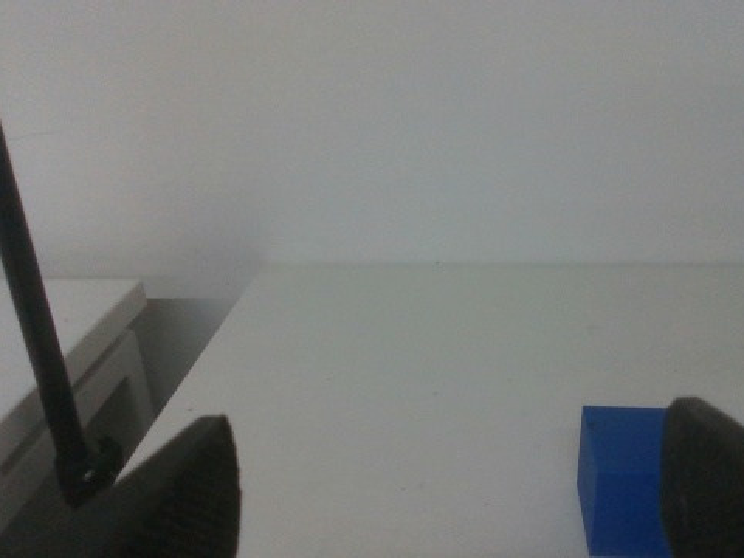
[INFO] the blue cube at x=622, y=479 distance from lens: 30.5 cm.
[INFO] sideways and up-down TCP shift to the blue cube at x=622, y=479: 7.8 cm to the right, 12.3 cm down.
